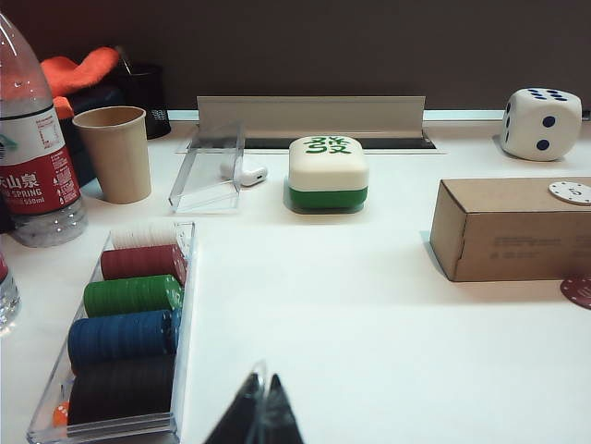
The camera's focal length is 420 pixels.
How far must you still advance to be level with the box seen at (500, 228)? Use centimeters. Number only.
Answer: 23
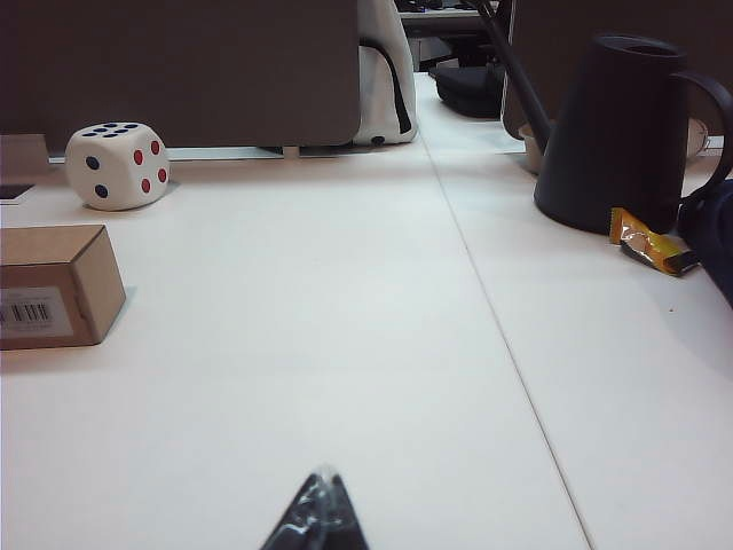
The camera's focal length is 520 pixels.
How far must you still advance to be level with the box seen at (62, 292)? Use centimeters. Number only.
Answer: 23
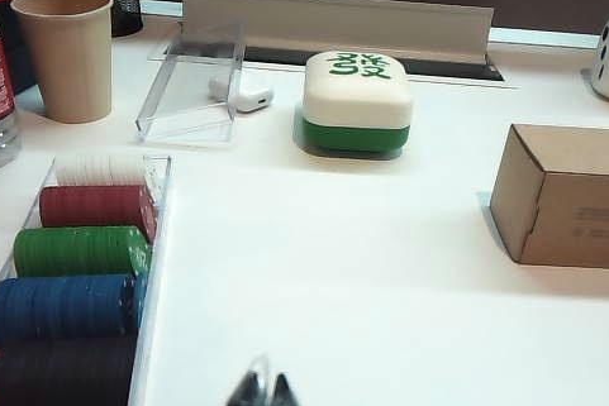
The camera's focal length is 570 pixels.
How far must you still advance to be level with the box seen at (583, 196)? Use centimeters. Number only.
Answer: 22
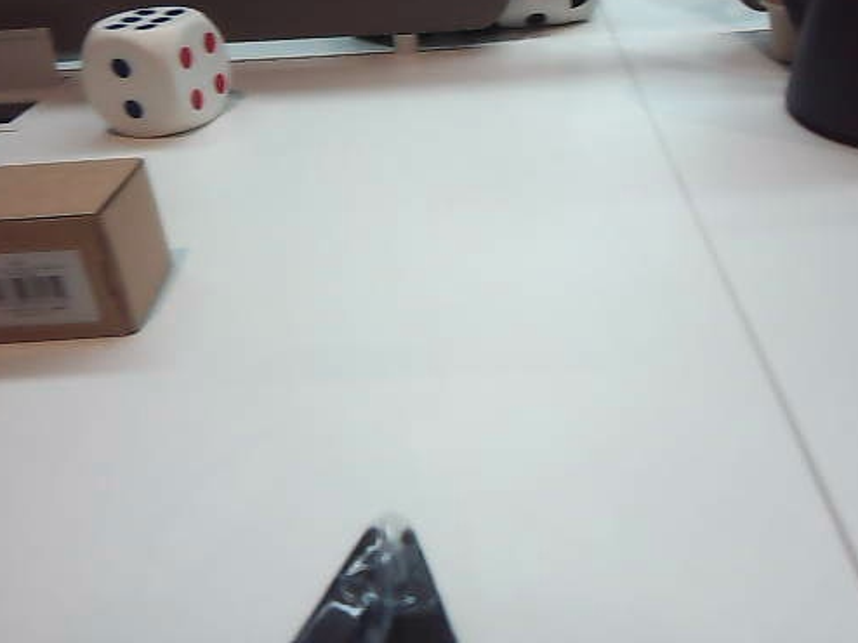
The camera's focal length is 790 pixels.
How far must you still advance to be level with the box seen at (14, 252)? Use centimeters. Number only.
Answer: 24
